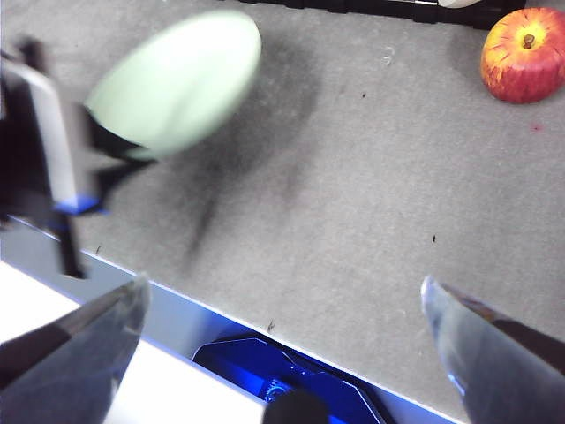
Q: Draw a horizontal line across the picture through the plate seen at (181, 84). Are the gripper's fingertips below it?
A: Yes.
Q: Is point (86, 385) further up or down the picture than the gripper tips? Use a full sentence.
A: Point (86, 385) is further down in the picture.
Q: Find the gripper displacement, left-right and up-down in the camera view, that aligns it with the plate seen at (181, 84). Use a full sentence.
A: You point straight at the plate seen at (181, 84) after moving 12.1 centimetres to the left and 4.2 centimetres up.
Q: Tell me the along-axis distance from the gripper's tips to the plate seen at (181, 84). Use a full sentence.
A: Only counting the approach direction, the plate seen at (181, 84) is forward of the fingertip plane by 35.5 centimetres.
